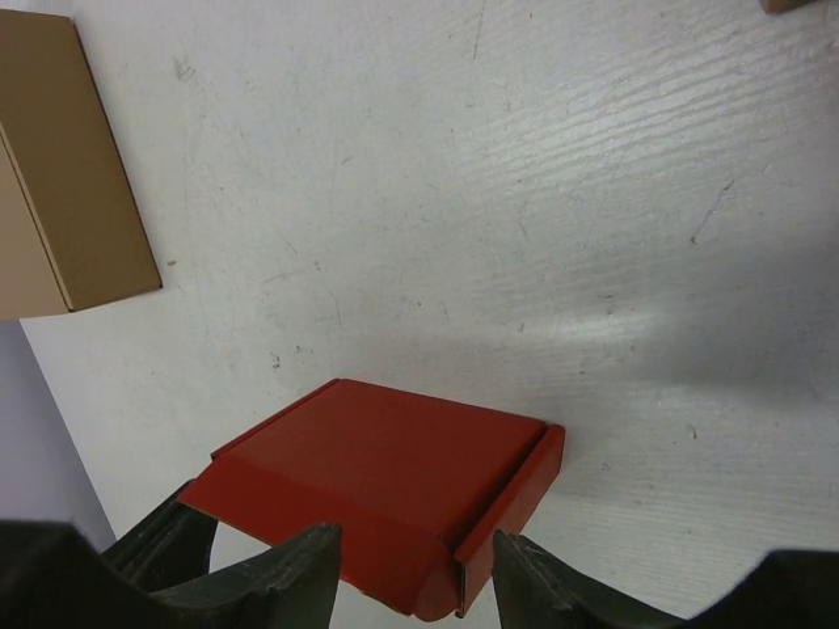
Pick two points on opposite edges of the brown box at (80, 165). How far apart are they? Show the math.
True span ≈ 16.7 cm
Opposite edges: (80, 45), (80, 308)
Apparent span = 308 − 45 = 263 px
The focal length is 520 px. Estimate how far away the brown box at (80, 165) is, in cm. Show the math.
Depth = focal length × true span / apparent span = 520 × 16.7 / 263 = 33.0 cm
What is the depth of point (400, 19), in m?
0.189
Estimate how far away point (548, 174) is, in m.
0.176
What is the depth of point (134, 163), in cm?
33.5
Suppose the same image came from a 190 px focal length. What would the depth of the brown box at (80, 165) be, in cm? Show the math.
Depth = focal length × true span / apparent span = 190 × 16.7 / 263 = 12.1 cm
